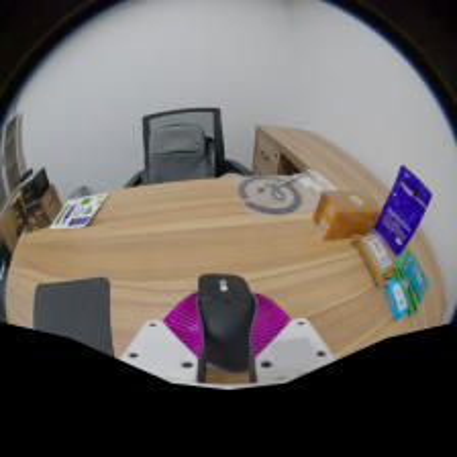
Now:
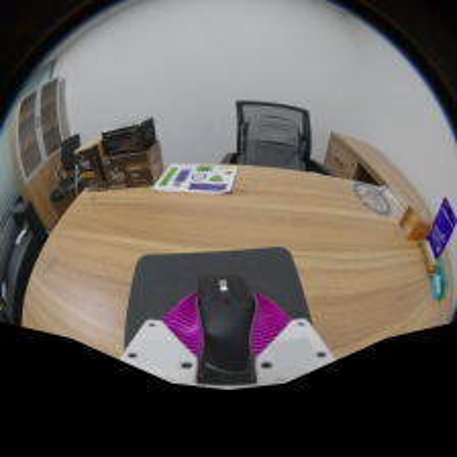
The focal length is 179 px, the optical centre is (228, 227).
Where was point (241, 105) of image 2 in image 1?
[148, 119]
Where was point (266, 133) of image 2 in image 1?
[167, 144]
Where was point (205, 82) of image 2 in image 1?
[129, 100]
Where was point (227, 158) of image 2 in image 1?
[134, 177]
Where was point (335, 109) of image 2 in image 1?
[266, 100]
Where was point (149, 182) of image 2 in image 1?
[49, 223]
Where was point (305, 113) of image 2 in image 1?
[215, 111]
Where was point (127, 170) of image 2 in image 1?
[35, 215]
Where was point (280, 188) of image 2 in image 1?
[134, 209]
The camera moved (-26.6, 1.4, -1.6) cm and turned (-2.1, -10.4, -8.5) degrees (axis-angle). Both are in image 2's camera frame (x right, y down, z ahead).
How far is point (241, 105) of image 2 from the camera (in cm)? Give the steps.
Match in image 1: (148, 119)
Lens distortion: too large to triangulate
Depth ≈ 79.0 cm
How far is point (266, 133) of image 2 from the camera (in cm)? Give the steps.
Match in image 1: (167, 144)
Lens distortion: too large to triangulate
Depth ≈ 75.8 cm
